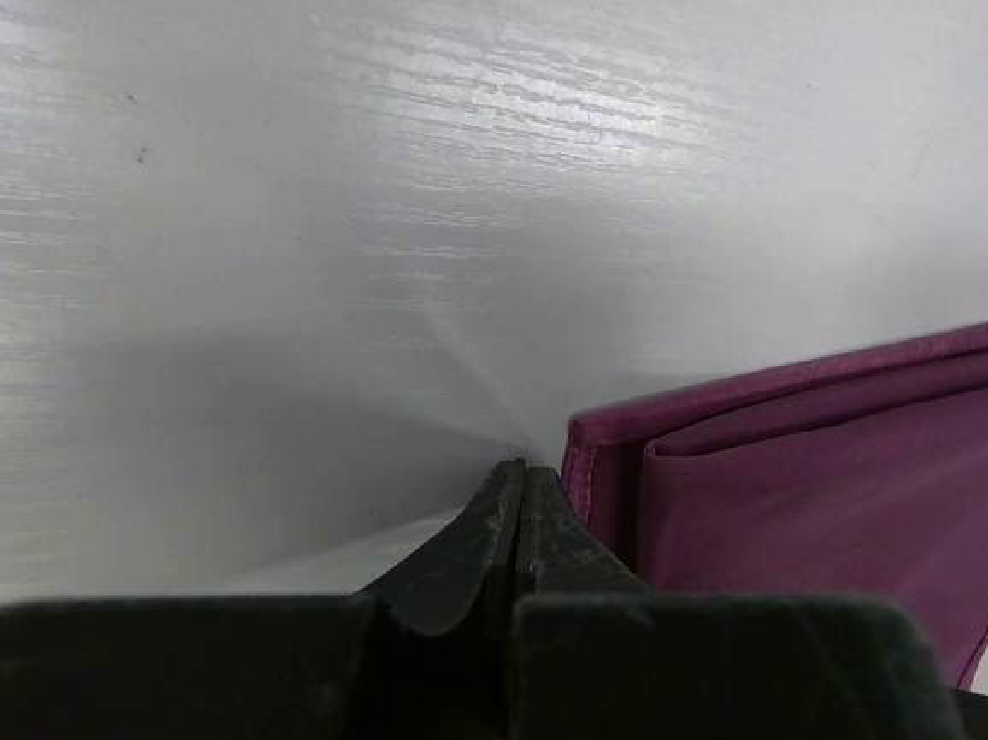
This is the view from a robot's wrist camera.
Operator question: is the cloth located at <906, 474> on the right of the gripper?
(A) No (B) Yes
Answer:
B
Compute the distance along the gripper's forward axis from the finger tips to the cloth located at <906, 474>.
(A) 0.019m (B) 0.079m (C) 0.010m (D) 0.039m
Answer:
D
